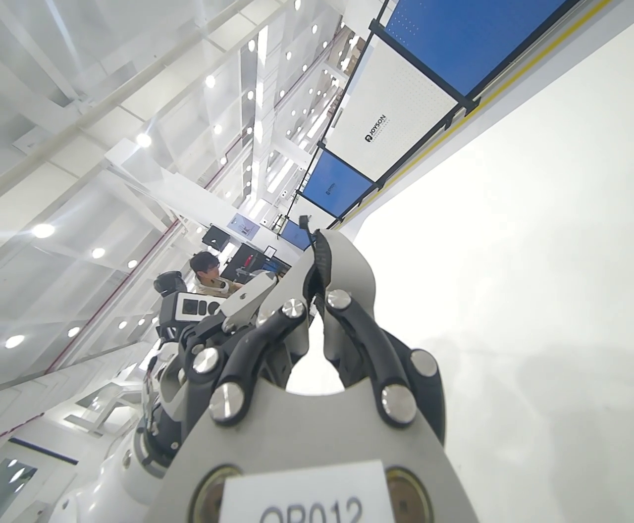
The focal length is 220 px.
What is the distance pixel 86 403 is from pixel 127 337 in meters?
1.27

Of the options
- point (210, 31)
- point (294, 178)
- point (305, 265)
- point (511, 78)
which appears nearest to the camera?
point (305, 265)

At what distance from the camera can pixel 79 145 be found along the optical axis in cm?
253.8

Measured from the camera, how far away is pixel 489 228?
25.2 cm

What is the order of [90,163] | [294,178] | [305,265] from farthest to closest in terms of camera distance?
1. [294,178]
2. [90,163]
3. [305,265]

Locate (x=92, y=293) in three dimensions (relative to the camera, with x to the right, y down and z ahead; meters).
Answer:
(-4.382, 0.888, 4.016)

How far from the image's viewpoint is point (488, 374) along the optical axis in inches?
6.95

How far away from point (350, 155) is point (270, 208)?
12.253ft

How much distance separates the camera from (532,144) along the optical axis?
0.26 meters

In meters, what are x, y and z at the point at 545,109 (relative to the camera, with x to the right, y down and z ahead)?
(0.260, -0.166, 0.270)

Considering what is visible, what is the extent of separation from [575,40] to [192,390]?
1972mm

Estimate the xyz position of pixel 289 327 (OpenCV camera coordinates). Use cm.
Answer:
(-1.6, 3.0, 7.9)

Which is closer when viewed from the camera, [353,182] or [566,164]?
[566,164]

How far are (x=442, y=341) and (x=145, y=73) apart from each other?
4.44 metres

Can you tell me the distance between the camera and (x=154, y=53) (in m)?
2.99

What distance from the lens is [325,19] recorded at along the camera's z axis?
5036mm

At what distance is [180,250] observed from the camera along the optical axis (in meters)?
5.09

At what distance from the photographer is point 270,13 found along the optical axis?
141.28 inches

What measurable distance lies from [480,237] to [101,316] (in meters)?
6.05

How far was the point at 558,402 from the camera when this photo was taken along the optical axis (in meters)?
0.13

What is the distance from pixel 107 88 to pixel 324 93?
4.34 metres

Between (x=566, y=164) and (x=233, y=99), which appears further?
(x=233, y=99)

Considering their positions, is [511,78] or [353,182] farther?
[353,182]
